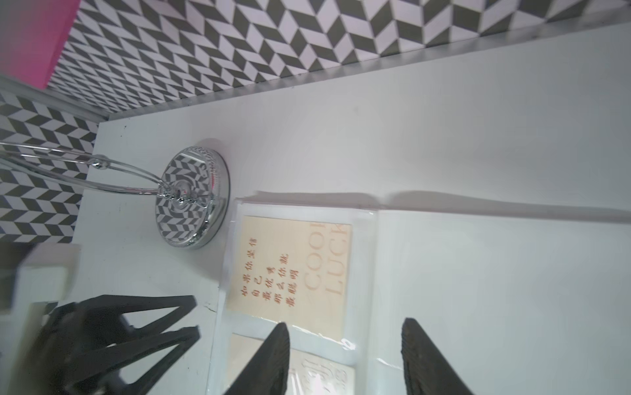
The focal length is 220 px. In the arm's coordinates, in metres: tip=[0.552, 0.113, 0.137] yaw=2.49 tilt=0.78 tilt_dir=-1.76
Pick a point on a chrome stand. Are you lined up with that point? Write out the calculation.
Chrome stand: pixel (193, 198)
Spot straight below the gripper: (381, 290)
Gap right in the image: about -0.264 m
Gap up in the image: about 0.102 m
Image right, in the arm's axes = (cos(yaw), sin(yaw)) = (cos(2.49), sin(2.49)) = (-0.795, 0.606)
Image up, in the arm's axes = (-sin(yaw), cos(yaw)) = (-0.606, -0.795)
Move = gap right * image right + gap up * image up = -0.264 * (-0.795, 0.606) + 0.102 * (-0.606, -0.795) = (0.148, -0.241) m
New position = tip + move = (0.552, 0.113) + (0.148, -0.241) = (0.700, -0.128) m
Distance to move = sqrt(0.148^2 + (-0.241)^2) = 0.283 m
Lined up (within 0.02 m)? 0.283 >= 0.02, so no
